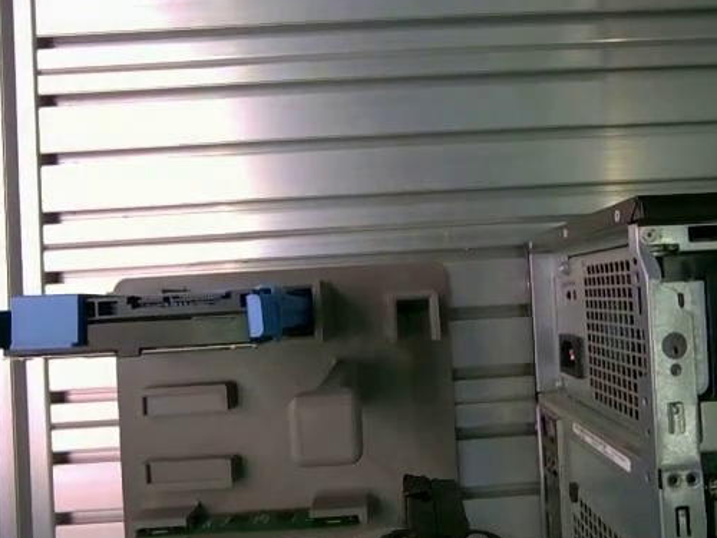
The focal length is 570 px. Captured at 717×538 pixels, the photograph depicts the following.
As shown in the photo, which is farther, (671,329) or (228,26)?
(228,26)

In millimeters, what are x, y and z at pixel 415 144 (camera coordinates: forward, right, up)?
(383, 39, 84)

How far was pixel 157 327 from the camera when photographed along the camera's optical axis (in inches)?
8.90

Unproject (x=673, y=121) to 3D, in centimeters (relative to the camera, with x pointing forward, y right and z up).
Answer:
(37.6, 21.7, 10.2)

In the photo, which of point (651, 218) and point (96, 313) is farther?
point (96, 313)

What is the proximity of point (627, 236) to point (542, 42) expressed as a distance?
0.682 ft

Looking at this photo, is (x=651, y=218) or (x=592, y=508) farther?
(x=592, y=508)

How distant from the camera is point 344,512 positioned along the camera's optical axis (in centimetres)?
34.4

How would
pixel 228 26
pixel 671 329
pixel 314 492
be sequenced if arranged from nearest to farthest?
pixel 671 329 → pixel 314 492 → pixel 228 26

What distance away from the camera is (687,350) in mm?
200

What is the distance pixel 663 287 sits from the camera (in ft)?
0.66

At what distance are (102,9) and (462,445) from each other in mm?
381

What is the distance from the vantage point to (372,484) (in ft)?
1.20

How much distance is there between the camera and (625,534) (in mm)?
229

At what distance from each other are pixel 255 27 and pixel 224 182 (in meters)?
0.11

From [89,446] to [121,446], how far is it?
0.03 m

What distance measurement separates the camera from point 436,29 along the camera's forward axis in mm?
386

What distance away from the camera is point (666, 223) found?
207 mm

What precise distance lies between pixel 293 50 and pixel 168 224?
144 millimetres

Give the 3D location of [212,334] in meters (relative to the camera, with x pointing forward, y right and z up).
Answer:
(0.223, -0.056, -0.026)

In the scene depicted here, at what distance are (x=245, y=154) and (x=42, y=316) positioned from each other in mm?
194

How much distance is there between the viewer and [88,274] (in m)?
0.39

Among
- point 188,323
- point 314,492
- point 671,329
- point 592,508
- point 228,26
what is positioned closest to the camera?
point 671,329
